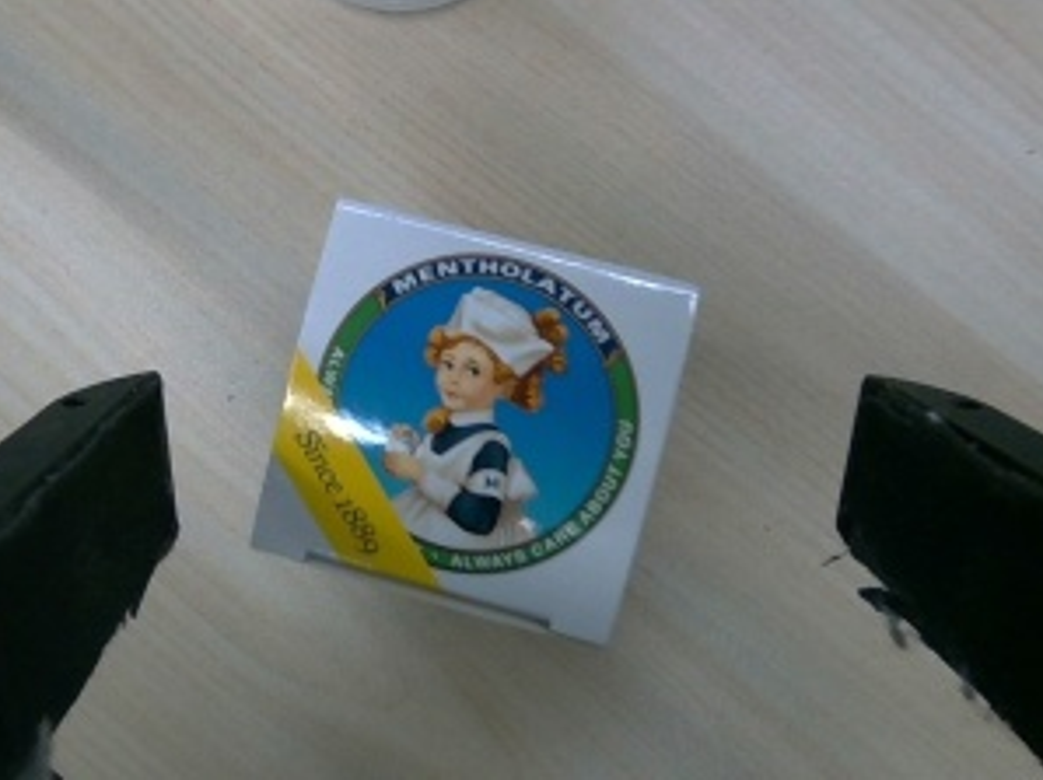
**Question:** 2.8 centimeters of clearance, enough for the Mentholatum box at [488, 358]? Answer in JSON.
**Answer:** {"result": false}

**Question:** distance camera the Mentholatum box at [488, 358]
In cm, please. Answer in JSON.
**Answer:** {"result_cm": 9.0}

